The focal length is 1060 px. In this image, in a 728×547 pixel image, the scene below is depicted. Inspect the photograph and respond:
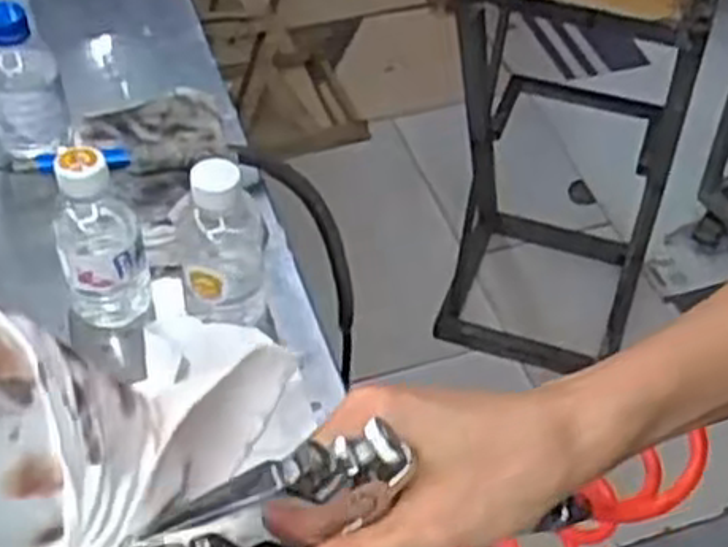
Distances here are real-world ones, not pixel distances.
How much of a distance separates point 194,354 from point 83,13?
0.577m

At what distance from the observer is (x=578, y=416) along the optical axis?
0.360 metres

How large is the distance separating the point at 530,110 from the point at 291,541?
1.730m

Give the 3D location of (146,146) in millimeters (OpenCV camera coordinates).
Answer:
(-177, -103, 896)

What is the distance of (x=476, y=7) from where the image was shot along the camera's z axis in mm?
1322

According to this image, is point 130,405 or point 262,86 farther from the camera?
point 262,86

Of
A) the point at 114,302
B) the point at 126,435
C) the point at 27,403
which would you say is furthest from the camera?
the point at 114,302

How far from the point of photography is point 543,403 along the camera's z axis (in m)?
0.364

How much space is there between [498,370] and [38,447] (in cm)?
148.4

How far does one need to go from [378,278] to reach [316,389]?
157.2 centimetres

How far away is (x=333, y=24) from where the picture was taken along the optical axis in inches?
101.46

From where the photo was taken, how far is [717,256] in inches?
76.68

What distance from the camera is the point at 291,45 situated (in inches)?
100.29

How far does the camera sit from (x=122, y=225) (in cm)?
77.6

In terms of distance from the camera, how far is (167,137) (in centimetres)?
90.2

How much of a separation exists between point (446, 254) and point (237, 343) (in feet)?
5.402

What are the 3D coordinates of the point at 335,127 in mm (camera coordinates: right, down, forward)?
(-57, -299, 2222)

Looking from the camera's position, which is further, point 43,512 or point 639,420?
point 639,420

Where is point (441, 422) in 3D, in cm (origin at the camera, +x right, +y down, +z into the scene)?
(2.6, 5.0, 35.3)

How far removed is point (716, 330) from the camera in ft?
1.285

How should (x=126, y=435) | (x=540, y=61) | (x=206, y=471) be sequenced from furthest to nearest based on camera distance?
1. (x=540, y=61)
2. (x=206, y=471)
3. (x=126, y=435)

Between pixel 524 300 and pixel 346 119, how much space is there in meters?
0.582

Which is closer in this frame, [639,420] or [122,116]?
[639,420]
